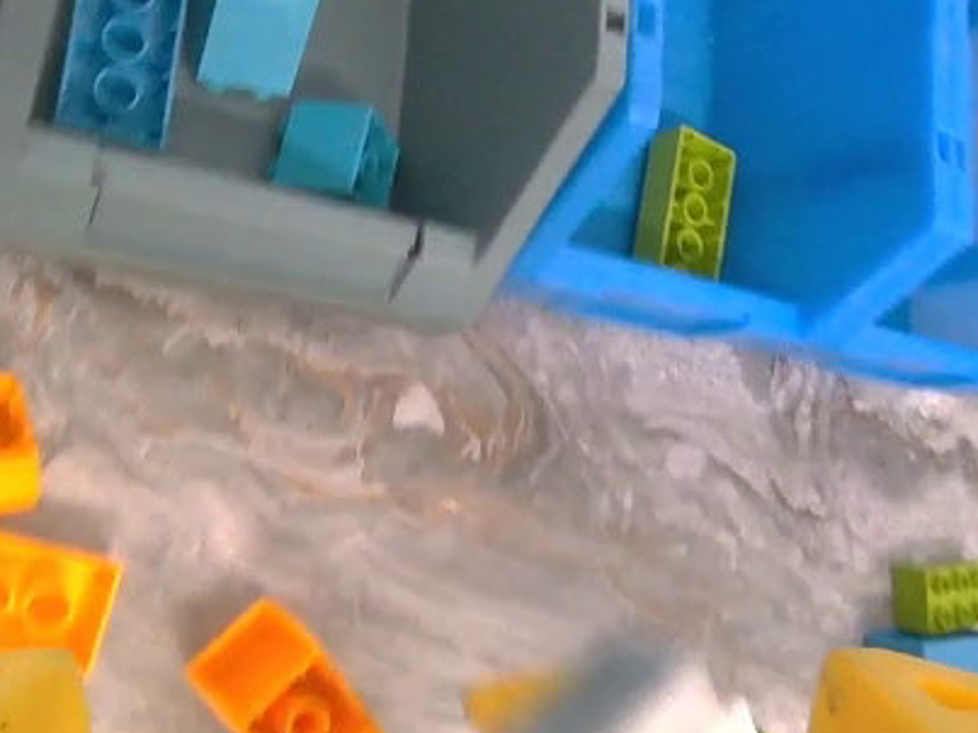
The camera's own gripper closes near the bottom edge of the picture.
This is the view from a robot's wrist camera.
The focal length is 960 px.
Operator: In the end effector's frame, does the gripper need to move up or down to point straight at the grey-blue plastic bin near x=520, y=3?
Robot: Up.
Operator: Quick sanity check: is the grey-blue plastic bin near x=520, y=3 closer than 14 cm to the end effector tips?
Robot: No.
